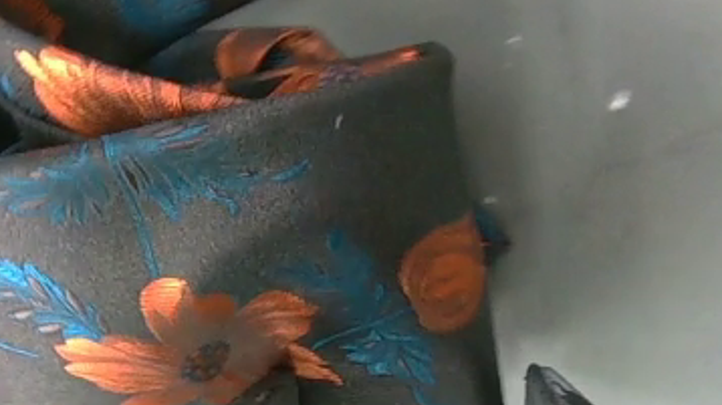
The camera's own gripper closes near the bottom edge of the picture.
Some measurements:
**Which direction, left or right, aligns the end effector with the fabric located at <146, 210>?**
Left.

